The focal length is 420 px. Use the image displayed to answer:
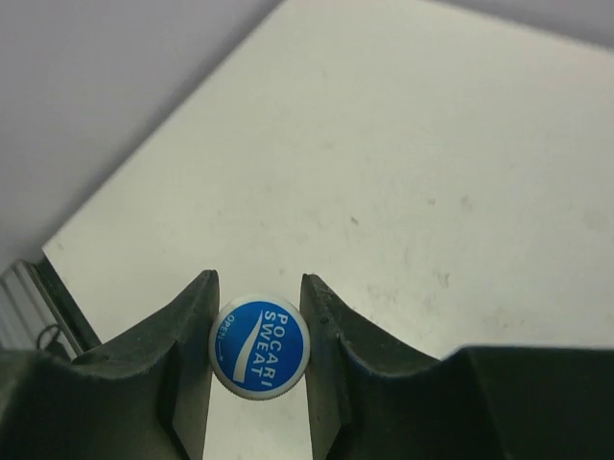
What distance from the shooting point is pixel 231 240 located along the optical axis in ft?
1.915

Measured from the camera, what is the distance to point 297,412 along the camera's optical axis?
0.457 m

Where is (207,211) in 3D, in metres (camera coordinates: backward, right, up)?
(-0.620, -0.150, 0.028)

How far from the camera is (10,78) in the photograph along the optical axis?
507 mm

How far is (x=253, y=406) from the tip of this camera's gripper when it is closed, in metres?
0.374

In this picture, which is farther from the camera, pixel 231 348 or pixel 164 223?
pixel 164 223

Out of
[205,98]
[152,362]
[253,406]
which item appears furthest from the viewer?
[205,98]

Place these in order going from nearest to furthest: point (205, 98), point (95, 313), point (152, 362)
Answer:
point (152, 362) < point (95, 313) < point (205, 98)

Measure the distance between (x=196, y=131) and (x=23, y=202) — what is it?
11.69 inches

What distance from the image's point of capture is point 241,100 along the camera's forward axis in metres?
0.708

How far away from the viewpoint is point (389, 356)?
7.7cm

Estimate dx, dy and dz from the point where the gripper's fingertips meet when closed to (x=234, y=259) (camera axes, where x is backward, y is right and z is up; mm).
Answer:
(-419, -83, -22)

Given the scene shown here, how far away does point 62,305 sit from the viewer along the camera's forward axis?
61.4cm

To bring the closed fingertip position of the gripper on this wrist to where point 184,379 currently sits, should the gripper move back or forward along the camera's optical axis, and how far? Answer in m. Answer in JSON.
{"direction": "back", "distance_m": 0.064}

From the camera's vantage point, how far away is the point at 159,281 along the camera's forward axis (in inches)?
23.03

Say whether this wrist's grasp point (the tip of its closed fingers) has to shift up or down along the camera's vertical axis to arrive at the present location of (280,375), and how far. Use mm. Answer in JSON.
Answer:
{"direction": "down", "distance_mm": 20}

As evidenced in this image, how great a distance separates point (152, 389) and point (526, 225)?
1.648 feet

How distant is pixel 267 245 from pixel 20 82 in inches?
15.64

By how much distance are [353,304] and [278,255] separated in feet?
0.395

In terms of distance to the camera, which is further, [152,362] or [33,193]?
[33,193]

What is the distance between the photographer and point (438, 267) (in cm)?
49.0

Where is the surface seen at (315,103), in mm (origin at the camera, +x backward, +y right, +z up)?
(-656, 12, 198)

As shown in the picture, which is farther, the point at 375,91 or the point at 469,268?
the point at 375,91

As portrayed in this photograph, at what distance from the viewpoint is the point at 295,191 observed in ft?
1.940

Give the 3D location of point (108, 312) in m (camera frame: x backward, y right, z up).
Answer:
(-0.583, -0.289, -0.122)

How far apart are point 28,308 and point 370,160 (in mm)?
569

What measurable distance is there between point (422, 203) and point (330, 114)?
20.8 centimetres
